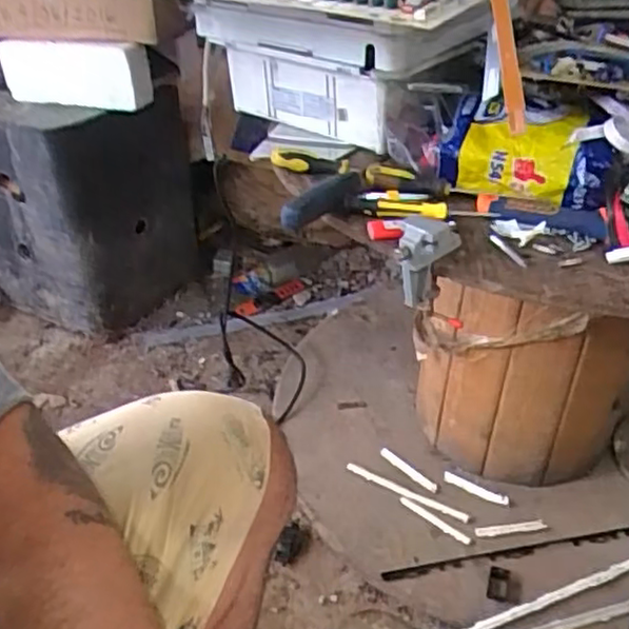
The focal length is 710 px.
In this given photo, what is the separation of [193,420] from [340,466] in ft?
2.04

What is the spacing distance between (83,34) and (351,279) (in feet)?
2.28

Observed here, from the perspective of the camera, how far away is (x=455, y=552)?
0.93 m

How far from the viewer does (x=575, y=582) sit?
2.916ft

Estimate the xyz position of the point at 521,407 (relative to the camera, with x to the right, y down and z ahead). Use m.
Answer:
(0.268, 0.120, 0.921)

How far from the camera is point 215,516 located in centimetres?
42.4

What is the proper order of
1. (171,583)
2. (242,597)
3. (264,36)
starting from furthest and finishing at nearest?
(264,36)
(242,597)
(171,583)

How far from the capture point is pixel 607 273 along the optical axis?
603 mm

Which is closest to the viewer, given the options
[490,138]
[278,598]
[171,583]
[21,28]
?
[171,583]

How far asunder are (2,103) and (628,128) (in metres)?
0.98

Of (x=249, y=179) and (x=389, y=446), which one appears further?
(x=249, y=179)

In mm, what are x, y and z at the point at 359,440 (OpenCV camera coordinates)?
(69, 192, 1079)

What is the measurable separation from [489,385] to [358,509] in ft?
0.82

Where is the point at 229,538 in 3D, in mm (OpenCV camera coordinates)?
(-51, 135, 428)

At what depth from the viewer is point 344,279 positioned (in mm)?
1496

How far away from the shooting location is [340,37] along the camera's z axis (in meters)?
0.73

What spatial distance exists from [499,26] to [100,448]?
489 mm

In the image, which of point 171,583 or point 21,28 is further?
point 21,28

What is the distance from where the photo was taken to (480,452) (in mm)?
1002

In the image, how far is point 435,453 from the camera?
1.05 m

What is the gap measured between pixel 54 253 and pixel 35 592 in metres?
1.00

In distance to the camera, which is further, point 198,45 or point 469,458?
point 198,45

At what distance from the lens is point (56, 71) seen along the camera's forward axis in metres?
1.15
